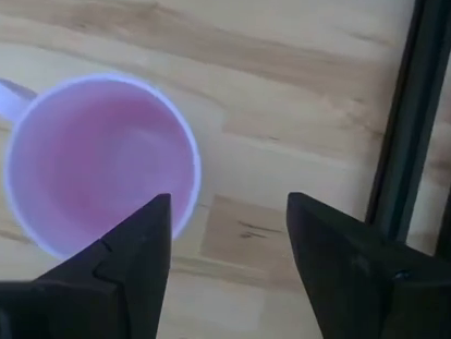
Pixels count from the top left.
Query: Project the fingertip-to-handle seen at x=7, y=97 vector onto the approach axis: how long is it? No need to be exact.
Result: 6 in.
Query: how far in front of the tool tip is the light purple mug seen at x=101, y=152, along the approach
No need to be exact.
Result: 5 in.
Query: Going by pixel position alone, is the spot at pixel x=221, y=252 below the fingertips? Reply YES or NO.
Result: YES.
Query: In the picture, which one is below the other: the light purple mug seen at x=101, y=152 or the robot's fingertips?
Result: The robot's fingertips.
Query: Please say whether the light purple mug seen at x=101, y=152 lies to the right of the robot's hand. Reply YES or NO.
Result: NO.
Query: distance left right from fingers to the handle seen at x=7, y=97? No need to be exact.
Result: 6 in to the left.
